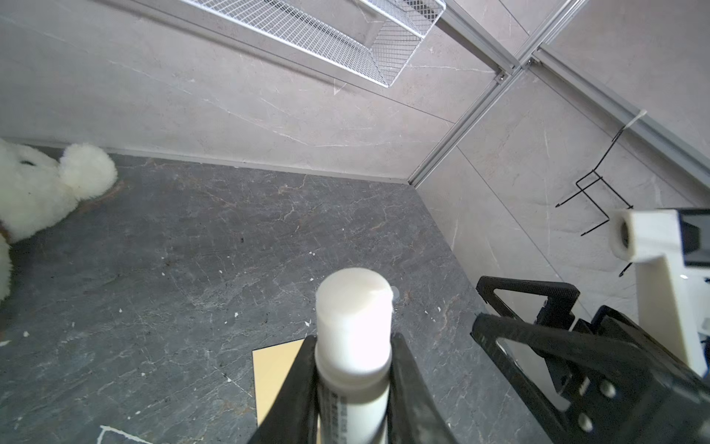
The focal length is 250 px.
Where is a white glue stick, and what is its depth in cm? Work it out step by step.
Location: (353, 295)
Edges: (315, 355), (391, 357)
Size in the image = sqrt((391 - 315)^2 + (357 - 355)^2) = 76 px
Actual size: about 2.3 cm
Depth = focal length * actual size / size in the image = 250 * 2.3 / 76 = 7.6 cm
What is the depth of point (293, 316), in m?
0.41
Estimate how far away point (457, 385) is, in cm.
48.9
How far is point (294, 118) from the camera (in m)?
0.54
